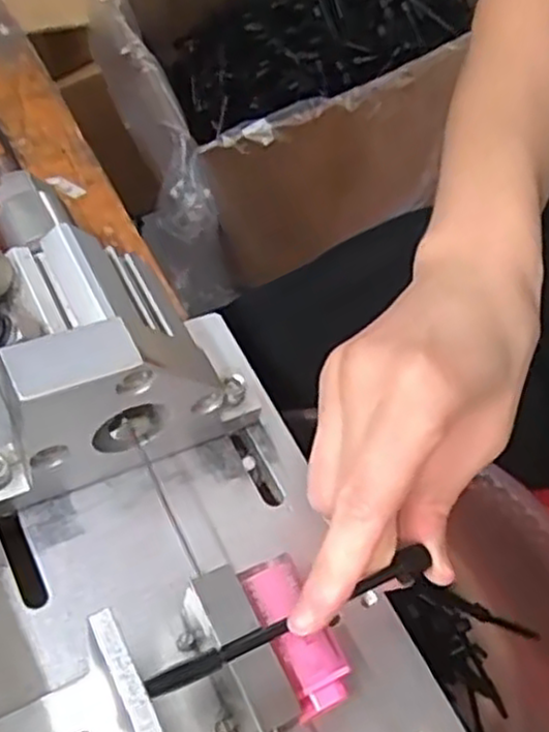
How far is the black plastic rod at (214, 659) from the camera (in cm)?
23.3
